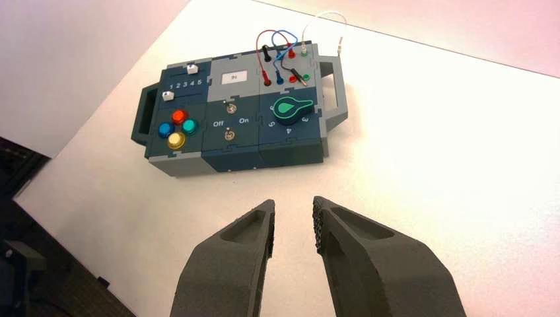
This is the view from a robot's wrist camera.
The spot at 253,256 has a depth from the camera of 77 millimeters.
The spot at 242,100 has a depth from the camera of 499 millimeters.
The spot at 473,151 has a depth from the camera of 463 millimeters.
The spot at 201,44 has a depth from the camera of 709 millimeters.
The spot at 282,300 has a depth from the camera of 433 millimeters.
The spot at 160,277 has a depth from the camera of 487 millimeters.
